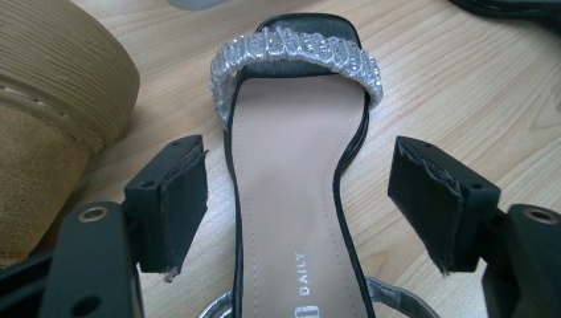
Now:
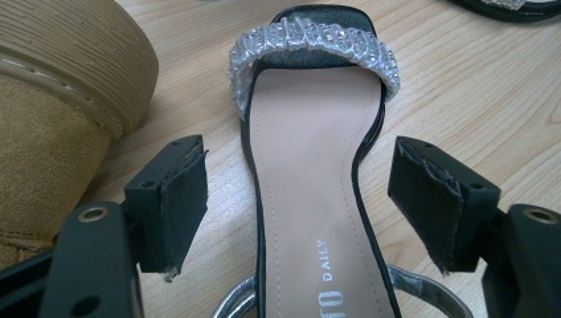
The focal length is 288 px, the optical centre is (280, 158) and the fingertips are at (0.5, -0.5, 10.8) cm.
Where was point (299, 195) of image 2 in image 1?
[279, 207]
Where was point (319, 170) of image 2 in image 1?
[300, 180]
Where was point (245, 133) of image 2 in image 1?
[228, 143]
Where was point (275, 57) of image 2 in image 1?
[258, 67]
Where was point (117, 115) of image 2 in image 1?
[94, 129]
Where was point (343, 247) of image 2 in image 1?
[322, 259]
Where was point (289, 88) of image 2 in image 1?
[272, 97]
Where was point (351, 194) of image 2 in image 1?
[331, 205]
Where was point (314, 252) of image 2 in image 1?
[292, 265]
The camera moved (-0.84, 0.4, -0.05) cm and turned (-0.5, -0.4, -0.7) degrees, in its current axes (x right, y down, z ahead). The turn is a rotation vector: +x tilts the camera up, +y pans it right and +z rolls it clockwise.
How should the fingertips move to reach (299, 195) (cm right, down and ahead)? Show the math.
Same point in image 1: (279, 207)
Lens distortion: small
Without the rotation = (279, 207) rotated by (0.5, 0.4, 0.7) degrees = (280, 204)
Shift in x = 280 − 299 = -19 px
Pixels from centre = 280 − 280 = 0 px
Depth = (focal length × move right − pixels from centre × move ahead) / shift = (288 × (-0.84) − 0 × (-0.05)) / (-19) = (-241.92 − 0) / (-19) = -241.92 / (-19) = 12.7 cm
Right of the camera = (x − centre x) × depth / focal length = (299 − 280) × 12.7 / 288 = 0.8 cm
Down from the camera = (y − centre y) × depth / focal length = (195 − 158) × 12.7 / 288 = 1.6 cm
From the fingertips = (right, down, depth) − fingertips = (0.8, 1.6, 12.7) − (0.5, -0.5, 10.8) = (0.3, 2.1, 1.9) cm
Between the fingers? no
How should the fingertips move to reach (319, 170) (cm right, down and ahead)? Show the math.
Same point in image 1: (300, 180)
Lens distortion: small
Without the rotation = (300, 180) rotated by (0.5, 0.4, 0.7) degrees = (302, 178)
Shift in x = 302 − 319 = -17 px
Pixels from centre = 302 − 280 = 22 px
Depth = (focal length × move right − pixels from centre × move ahead) / shift = (288 × (-0.84) − 22 × (-0.05)) / (-17) = (-241.92 − (-1.1)) / (-17) = -240.82 / (-17) = 14.2 cm
Right of the camera = (x − centre x) × depth / focal length = (319 − 280) × 14.2 / 288 = 1.9 cm
Down from the camera = (y − centre y) × depth / focal length = (170 − 158) × 14.2 / 288 = 0.6 cm
From the fingertips = (right, down, depth) − fingertips = (1.9, 0.6, 14.2) − (0.5, -0.5, 10.8) = (1.4, 1.1, 3.4) cm
Between the fingers? no
